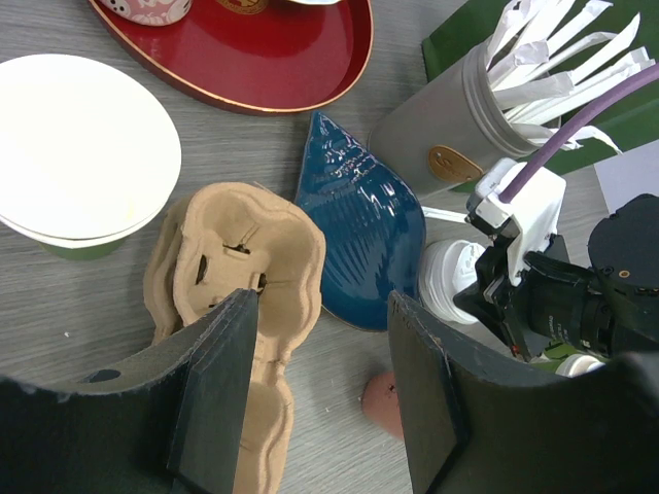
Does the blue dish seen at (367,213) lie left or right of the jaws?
right
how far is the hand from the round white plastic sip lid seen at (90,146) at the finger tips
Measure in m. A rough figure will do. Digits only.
0.13
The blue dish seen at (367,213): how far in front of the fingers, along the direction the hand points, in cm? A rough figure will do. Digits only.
20
